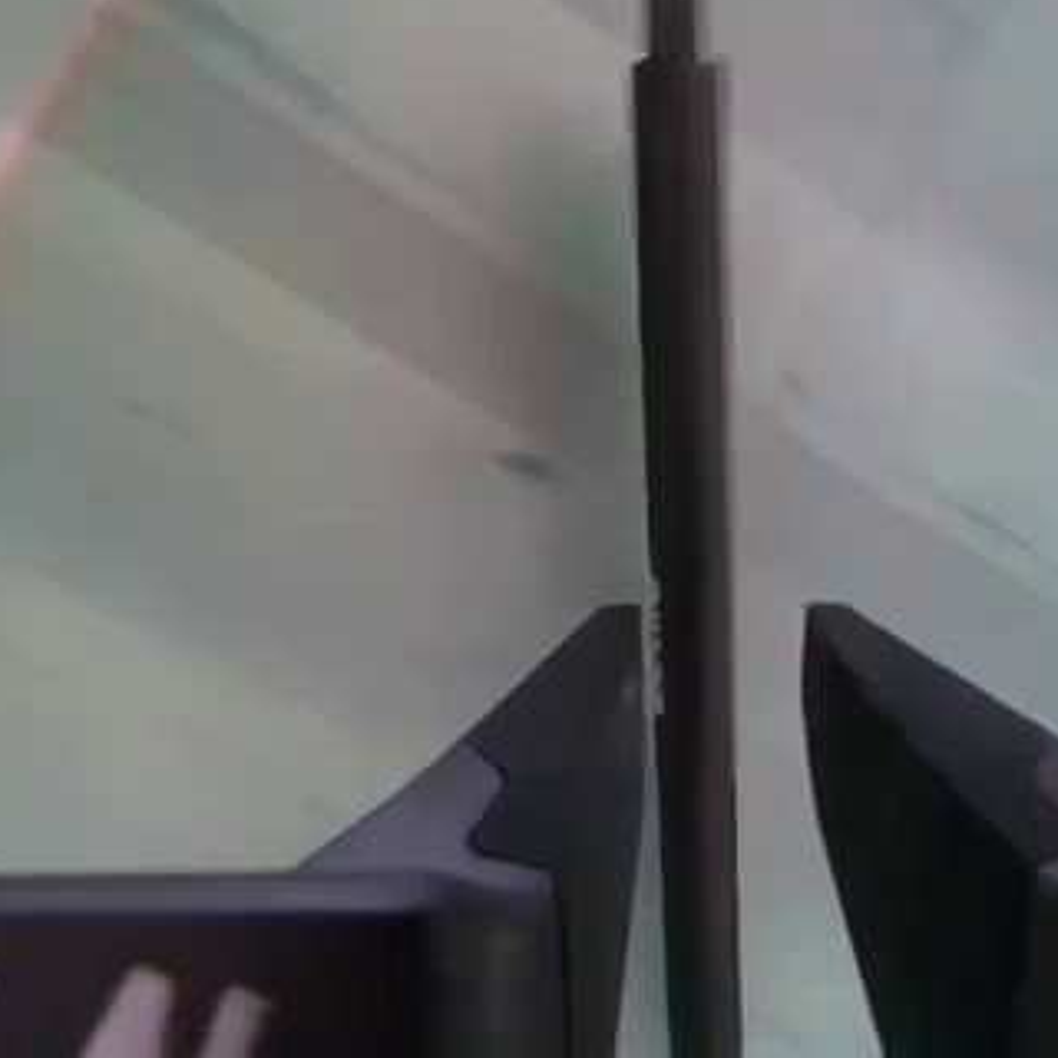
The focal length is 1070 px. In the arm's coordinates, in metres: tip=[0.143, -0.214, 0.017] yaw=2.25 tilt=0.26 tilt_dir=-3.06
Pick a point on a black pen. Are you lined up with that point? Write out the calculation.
Black pen: at (679, 365)
Going straight down, the gripper lands at: (694, 589)
Gap right in the picture ≈ -0.002 m
Gap up in the picture ≈ 0.027 m
Picture right, in the arm's axes = (cos(yaw), sin(yaw)) = (cos(2.25), sin(2.25)) = (-0.628, 0.778)
Picture up, in the arm's axes = (-sin(yaw), cos(yaw)) = (-0.778, -0.628)
Move = gap right × picture right + gap up × picture up = -0.002 × (-0.628, 0.778) + 0.027 × (-0.778, -0.628) = (-0.020, -0.019) m
Target = tip + move = (0.143, -0.214) + (-0.020, -0.019) = (0.123, -0.233) m
Distance to move = √((-0.020)² + (-0.019)²) = 0.028 m
Lined up (within 0.02 m)? 0.028 ≥ 0.02, so no
